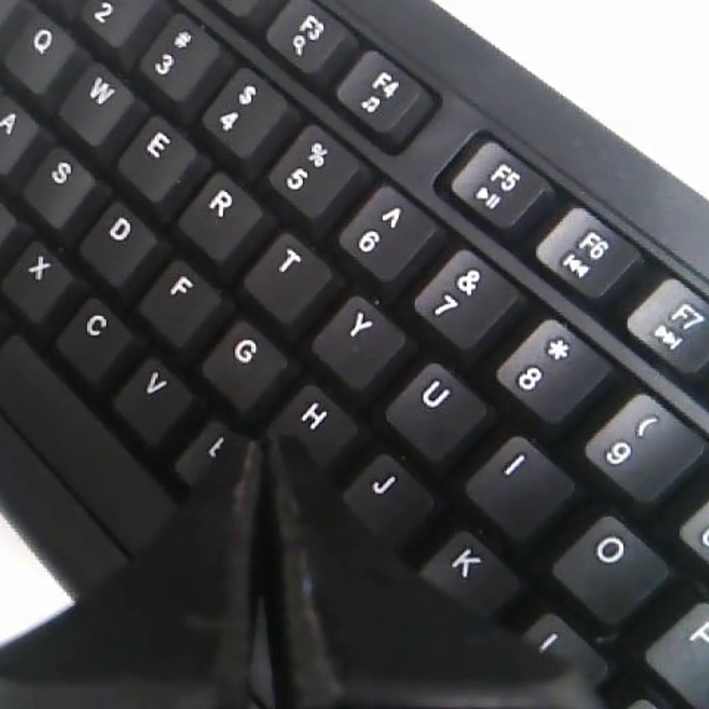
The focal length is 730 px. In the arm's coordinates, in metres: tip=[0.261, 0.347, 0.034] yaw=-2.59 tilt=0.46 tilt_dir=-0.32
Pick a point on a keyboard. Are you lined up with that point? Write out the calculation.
Keyboard: at (228, 207)
Spot straight below the gripper: (299, 495)
Gap right in the picture ≈ -0.016 m
Gap up in the picture ≈ 0.058 m
Picture right, in the arm's axes = (cos(yaw), sin(yaw)) = (cos(-2.59), sin(-2.59)) = (-0.852, -0.524)
Picture up, in the arm's axes = (-sin(yaw), cos(yaw)) = (0.524, -0.852)
Move = gap right × picture right + gap up × picture up = -0.016 × (-0.852, -0.524) + 0.058 × (0.524, -0.852) = (0.044, -0.041) m
Target = tip + move = (0.261, 0.347) + (0.044, -0.041) = (0.305, 0.306) m
Distance to move = √(0.044² + (-0.041)²) = 0.060 m
Lined up (within 0.02 m)? 0.060 ≥ 0.02, so no
